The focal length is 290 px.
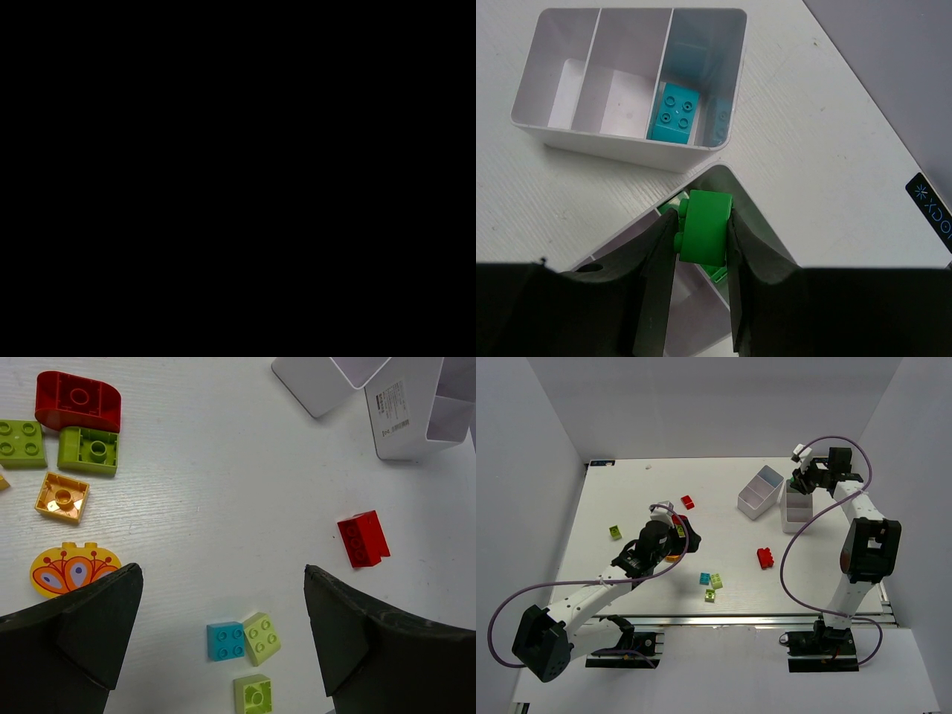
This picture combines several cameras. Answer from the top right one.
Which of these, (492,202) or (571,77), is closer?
(492,202)

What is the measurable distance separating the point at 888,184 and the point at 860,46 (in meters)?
0.168

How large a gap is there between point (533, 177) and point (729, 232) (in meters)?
0.229

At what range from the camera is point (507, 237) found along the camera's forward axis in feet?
0.840

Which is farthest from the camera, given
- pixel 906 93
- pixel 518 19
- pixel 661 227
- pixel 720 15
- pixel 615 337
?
pixel 906 93

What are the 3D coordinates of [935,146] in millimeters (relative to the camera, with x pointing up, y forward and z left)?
(42, 338, -260)

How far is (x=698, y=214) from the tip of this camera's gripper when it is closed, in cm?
1.5

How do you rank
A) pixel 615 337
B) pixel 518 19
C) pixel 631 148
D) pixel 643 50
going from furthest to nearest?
pixel 518 19
pixel 643 50
pixel 631 148
pixel 615 337

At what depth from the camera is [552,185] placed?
0.269 meters

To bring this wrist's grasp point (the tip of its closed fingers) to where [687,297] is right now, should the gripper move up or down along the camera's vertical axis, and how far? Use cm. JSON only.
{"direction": "down", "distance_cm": 9.5}

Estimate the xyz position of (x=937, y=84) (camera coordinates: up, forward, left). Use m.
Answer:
(0.100, 0.294, -0.228)

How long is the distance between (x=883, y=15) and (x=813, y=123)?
0.125 meters

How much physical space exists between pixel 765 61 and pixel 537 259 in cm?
31.0

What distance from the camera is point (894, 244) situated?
0.349 m

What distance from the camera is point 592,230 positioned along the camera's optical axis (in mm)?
273

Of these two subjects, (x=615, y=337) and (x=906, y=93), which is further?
(x=906, y=93)

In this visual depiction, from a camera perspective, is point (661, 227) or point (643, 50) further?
point (643, 50)

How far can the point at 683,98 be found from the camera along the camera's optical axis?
0.864 ft

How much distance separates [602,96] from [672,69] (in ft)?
0.222

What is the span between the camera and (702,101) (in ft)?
0.983

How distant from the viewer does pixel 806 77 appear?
1.124 feet

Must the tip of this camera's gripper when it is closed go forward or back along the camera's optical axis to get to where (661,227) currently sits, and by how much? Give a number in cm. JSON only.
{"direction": "back", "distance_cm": 3.3}

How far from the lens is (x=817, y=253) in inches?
12.74

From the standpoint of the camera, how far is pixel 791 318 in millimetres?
48

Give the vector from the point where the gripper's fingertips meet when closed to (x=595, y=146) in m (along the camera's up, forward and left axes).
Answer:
(0.045, 0.080, 0.087)

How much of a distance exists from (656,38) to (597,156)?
0.124 meters

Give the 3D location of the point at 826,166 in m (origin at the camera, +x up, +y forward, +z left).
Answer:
(0.019, 0.337, -0.129)
